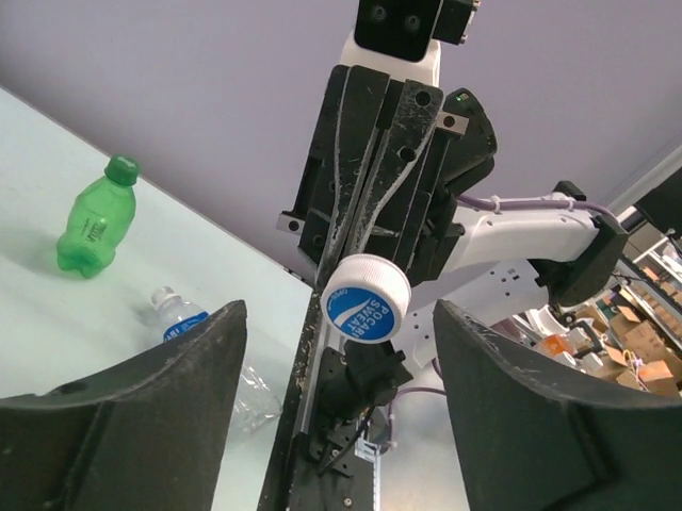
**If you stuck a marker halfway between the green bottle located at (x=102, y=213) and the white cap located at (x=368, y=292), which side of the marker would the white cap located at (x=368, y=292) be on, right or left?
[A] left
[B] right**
B

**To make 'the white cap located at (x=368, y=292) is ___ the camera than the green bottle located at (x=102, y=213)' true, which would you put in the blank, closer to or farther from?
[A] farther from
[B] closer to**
B

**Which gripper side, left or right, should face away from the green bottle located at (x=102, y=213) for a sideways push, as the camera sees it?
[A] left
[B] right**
B

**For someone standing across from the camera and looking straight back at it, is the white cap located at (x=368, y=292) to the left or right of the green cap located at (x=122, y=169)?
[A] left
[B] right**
A

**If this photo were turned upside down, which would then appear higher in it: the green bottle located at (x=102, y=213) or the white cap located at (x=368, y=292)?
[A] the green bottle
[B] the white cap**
B

